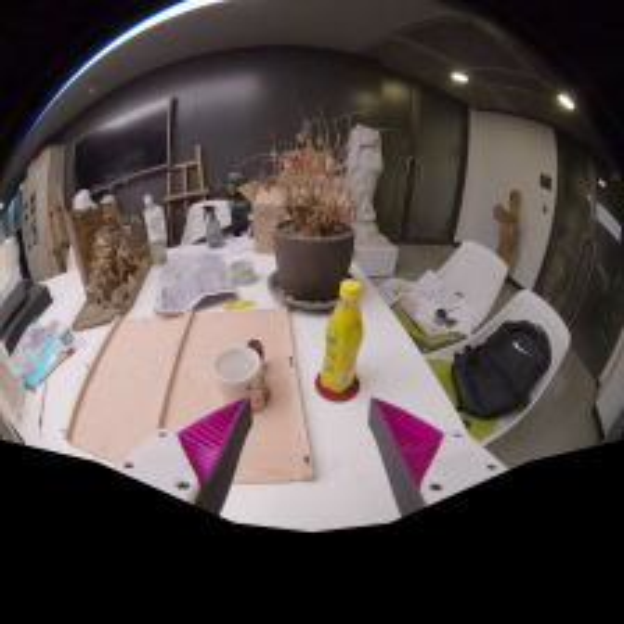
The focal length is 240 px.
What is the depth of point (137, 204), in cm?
201.9
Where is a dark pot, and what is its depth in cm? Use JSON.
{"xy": [307, 268], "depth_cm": 62.0}
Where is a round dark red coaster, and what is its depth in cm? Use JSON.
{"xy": [355, 388], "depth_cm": 46.6}
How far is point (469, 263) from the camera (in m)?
1.165
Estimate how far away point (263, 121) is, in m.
1.933
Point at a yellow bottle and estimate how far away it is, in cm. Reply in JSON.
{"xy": [346, 332], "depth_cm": 36.8}
